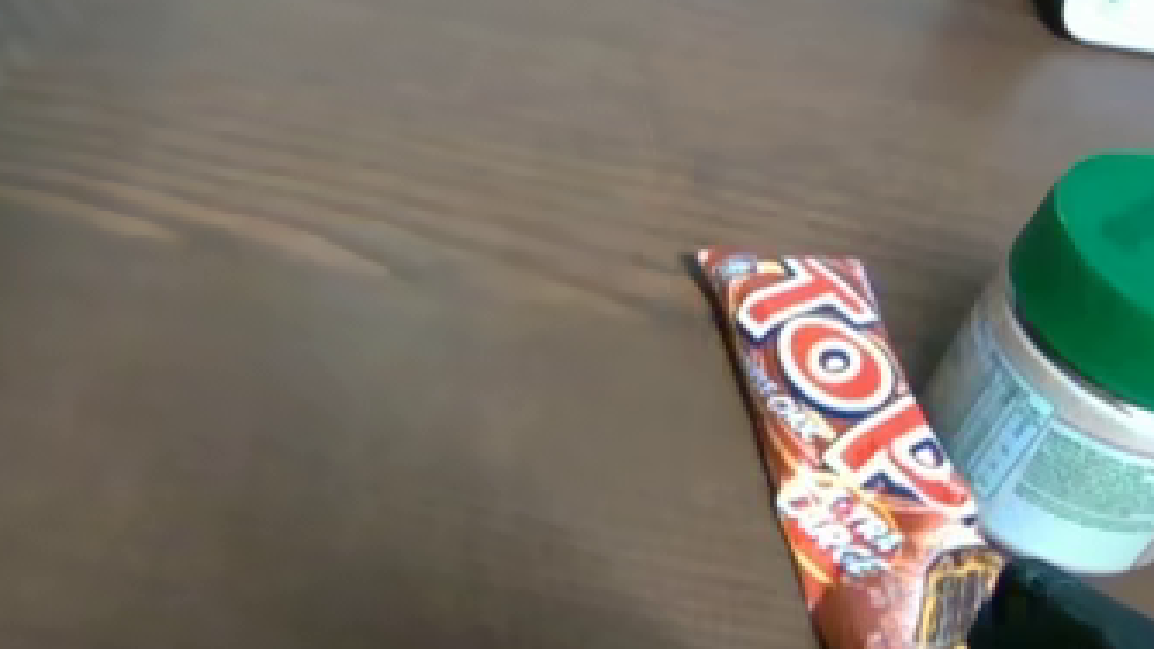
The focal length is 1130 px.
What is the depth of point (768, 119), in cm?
40.1
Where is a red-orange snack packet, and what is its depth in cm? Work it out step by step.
Location: (896, 567)
Endpoints: (798, 566), (972, 508)
Apparent size = √((972 − 798)² + (566 − 508)²) = 183 px
True size ≈ 4.1 cm
Depth = focal length × true size ÷ apparent size = 1130 × 4.1 ÷ 183 = 25.3 cm
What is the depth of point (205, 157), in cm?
35.2
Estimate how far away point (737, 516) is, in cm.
27.6
